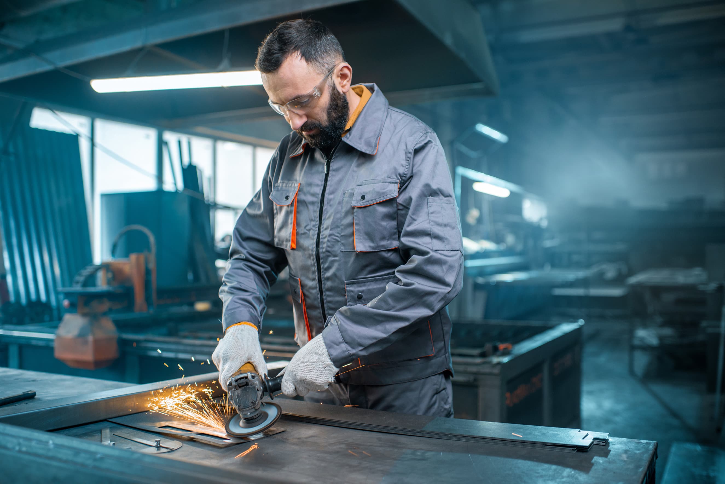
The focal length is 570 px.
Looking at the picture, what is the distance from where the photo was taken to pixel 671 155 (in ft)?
43.8

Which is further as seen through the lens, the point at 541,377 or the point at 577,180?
the point at 577,180

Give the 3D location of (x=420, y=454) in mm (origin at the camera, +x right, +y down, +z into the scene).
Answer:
(95, 346, 920)

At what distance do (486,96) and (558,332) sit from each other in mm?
1461

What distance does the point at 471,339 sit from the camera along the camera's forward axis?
101 inches

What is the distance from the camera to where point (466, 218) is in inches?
264

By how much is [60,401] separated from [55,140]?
3367 mm

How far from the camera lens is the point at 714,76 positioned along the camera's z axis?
6.94m

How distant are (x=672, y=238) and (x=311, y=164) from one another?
823 cm

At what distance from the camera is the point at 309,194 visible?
1.33 meters

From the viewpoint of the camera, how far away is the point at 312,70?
1.24m

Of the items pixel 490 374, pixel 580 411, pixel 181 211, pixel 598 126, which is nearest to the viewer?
pixel 490 374

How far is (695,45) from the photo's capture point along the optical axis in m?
5.50

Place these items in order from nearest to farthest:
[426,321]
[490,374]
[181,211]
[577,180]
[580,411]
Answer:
[426,321]
[490,374]
[580,411]
[181,211]
[577,180]

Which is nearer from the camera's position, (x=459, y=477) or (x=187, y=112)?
(x=459, y=477)

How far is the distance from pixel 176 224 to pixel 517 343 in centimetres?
231

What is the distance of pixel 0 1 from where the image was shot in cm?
411

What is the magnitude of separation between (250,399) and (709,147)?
557 inches

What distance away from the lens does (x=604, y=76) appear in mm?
6551

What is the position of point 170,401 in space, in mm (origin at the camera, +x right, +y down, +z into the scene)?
(-425, 353, 1248)

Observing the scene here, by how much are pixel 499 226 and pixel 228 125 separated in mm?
3940

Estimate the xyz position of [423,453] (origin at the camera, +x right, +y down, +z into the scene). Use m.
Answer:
(0.10, 0.35, 0.93)
